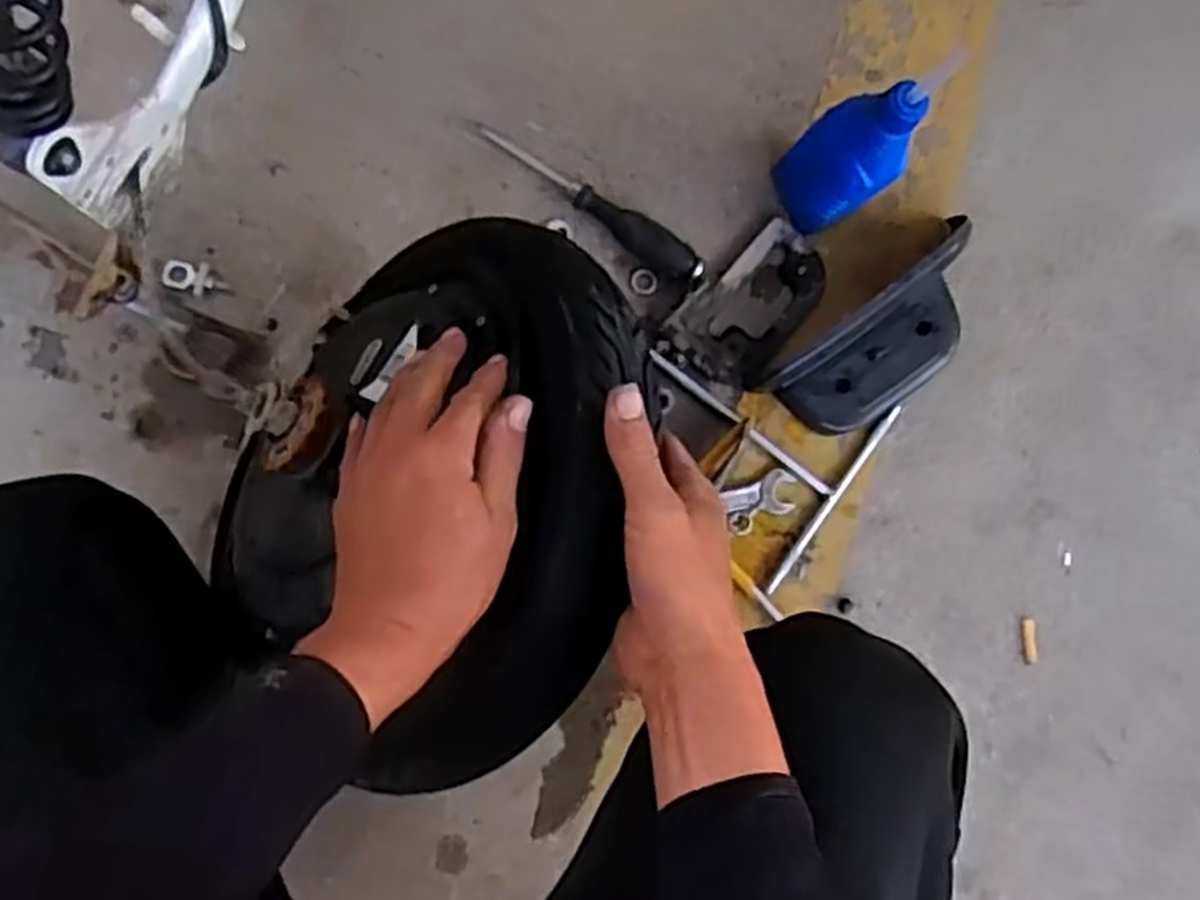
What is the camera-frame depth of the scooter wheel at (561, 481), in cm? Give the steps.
Edge pixels: (436, 229), (436, 792)
Real size parallel to the image plane ≈ 30.8 cm
Apparent size = 792 - 229 = 563 px
Focal length ≈ 960 px
Depth = focal length × real size / apparent size = 960 × 30.8 / 563 = 52.5 cm
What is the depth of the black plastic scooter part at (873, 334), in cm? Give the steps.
Edge pixels: (773, 394), (971, 223)
Real size parallel to the image plane ≈ 20.6 cm
Apparent size = √((971 - 773)² + (394 - 223)²) = 262 px
Depth = focal length × real size / apparent size = 960 × 20.6 / 262 = 75.5 cm
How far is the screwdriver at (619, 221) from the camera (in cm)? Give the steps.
Edge pixels: (481, 124), (700, 281)
Real size parallel to the image plane ≈ 21.2 cm
Apparent size = √((700 - 481)² + (281 - 124)²) = 269 px
Depth = focal length × real size / apparent size = 960 × 21.2 / 269 = 75.7 cm
